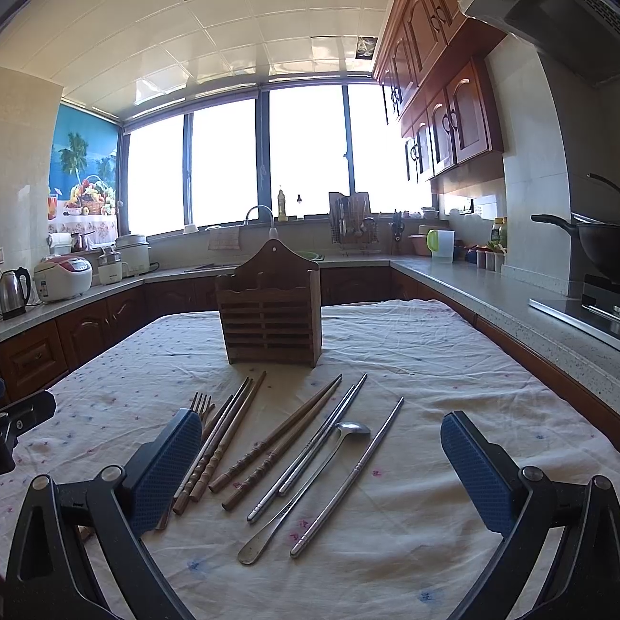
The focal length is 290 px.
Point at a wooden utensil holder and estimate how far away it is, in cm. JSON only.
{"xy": [269, 304], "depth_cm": 41.4}
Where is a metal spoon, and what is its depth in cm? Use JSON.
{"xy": [253, 550], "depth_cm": 14.9}
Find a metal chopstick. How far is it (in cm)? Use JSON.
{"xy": [327, 511], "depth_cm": 18.1}
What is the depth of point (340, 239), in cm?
179.2
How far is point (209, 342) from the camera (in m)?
0.551
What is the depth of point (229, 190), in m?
2.080
